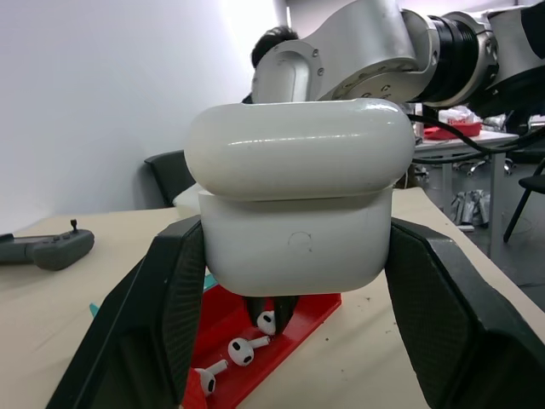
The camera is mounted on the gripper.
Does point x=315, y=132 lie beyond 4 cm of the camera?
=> Yes
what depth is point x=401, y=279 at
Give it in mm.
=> 84 mm
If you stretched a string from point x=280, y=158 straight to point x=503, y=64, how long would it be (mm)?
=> 244 mm
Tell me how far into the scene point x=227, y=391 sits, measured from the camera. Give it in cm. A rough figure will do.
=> 23 cm
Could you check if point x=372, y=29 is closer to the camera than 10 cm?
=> No
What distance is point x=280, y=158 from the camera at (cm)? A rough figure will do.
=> 7 cm
